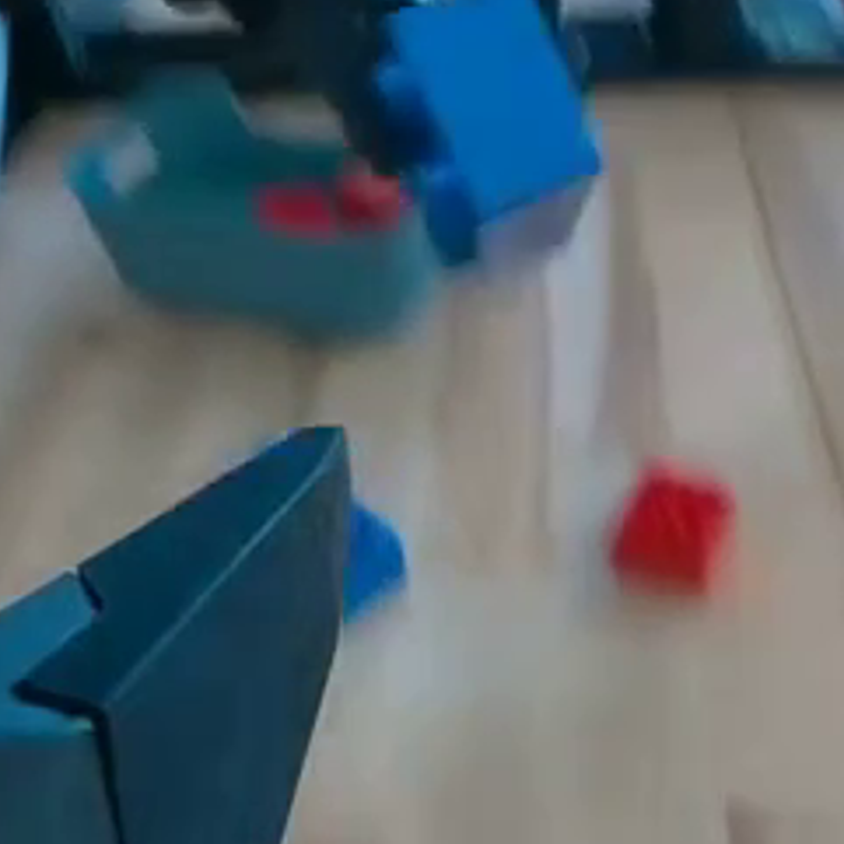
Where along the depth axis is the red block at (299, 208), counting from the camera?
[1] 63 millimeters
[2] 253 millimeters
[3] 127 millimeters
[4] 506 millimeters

[4]

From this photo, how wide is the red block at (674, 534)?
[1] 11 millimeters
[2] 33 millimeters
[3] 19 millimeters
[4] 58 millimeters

[2]

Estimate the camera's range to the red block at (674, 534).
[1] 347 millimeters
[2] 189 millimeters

[1]

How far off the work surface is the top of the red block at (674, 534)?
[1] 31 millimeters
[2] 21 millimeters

[2]

